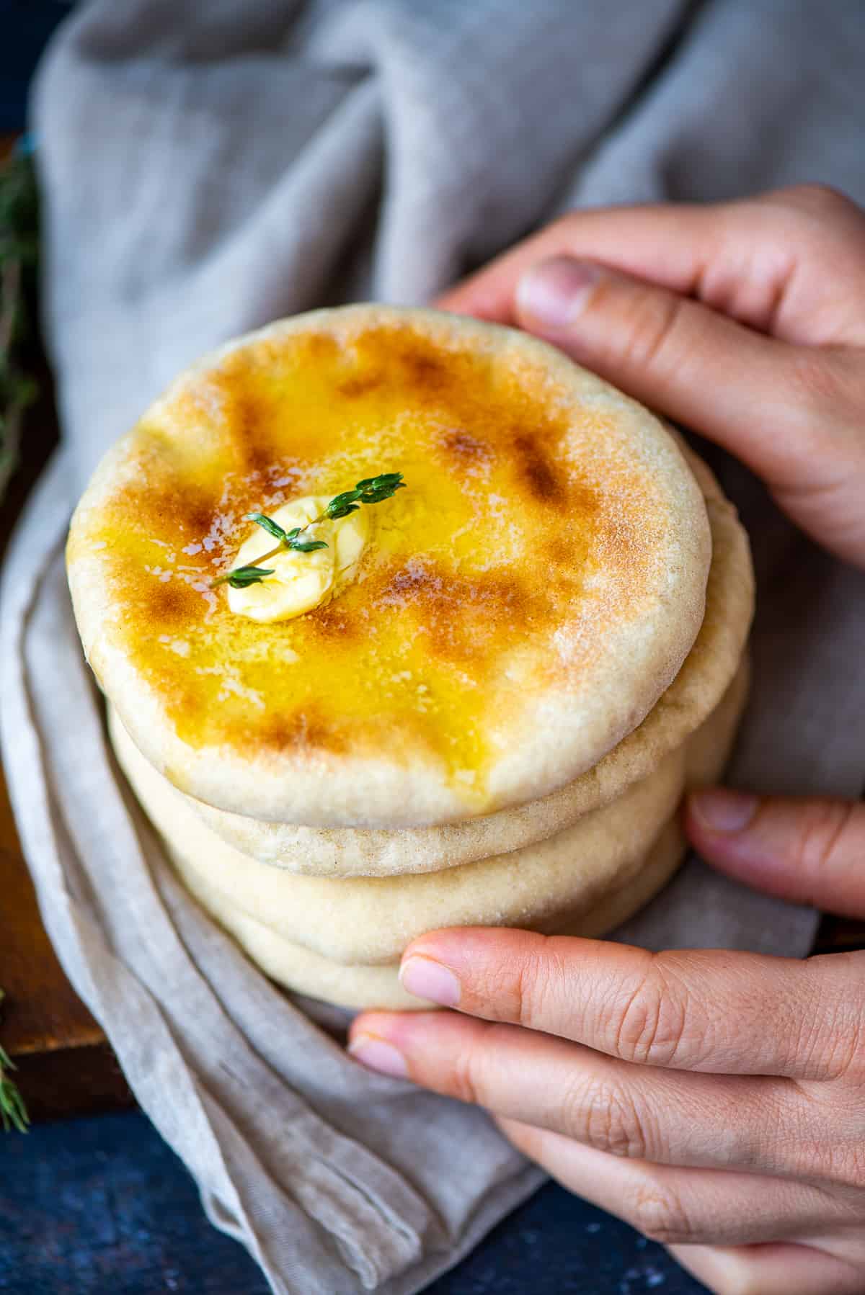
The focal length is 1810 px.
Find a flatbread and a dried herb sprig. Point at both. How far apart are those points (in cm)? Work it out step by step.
Flatbread: pixel (436, 590), depth ≈ 33.7 cm
Dried herb sprig: pixel (296, 532), depth ≈ 32.9 cm
Difference in the image plane ≈ 2.7 cm
Depth difference = 33.7 - 32.9 = 0.8 cm
Distance = √(difference in the image plane² + depth difference²) = √(2.7² + 0.8²) = 2.8 cm
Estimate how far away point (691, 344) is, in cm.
39.7
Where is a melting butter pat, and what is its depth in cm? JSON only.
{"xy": [301, 567], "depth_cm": 33.1}
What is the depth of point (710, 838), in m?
0.395
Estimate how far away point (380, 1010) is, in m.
0.381
